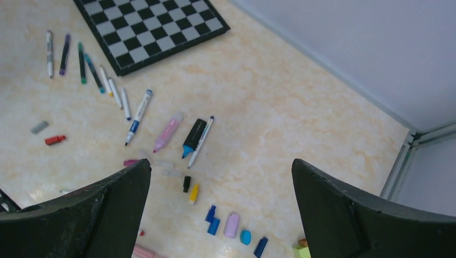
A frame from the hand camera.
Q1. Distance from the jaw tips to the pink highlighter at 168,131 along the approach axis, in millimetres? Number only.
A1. 246

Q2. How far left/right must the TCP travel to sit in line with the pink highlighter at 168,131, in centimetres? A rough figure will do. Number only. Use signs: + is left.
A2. 13

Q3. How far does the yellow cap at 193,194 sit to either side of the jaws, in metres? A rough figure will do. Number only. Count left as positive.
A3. 0.07

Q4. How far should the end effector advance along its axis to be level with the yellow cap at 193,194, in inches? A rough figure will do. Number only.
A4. 5

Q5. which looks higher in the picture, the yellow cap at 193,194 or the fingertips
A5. the fingertips

